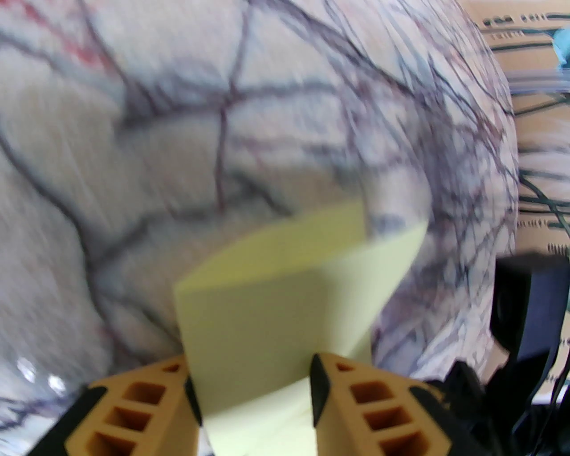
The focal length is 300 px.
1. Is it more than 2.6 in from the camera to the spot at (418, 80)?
yes
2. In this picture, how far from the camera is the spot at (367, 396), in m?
0.071 m from the camera.
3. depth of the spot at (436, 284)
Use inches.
7.0 in or so.
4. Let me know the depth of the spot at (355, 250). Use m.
Roughly 0.125 m from the viewpoint.
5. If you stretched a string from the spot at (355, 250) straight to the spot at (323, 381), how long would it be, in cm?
About 6.5 cm, straight-line.
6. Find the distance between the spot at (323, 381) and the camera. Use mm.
That's 74 mm.
